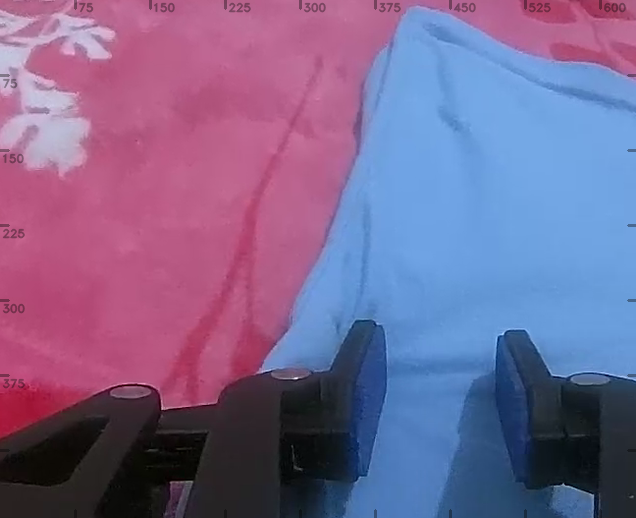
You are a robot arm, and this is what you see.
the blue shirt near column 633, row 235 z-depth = 8.6 in
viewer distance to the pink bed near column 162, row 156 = 8.2 in
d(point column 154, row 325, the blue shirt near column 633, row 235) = 5.9 in
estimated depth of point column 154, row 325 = 6.3 in
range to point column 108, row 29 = 10.9 in
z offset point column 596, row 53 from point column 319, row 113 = 5.8 in
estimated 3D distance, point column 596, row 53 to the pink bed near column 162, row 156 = 11.5 in
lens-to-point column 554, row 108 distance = 11.0 in
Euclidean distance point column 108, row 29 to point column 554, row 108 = 7.2 in
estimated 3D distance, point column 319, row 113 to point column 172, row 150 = 2.3 in
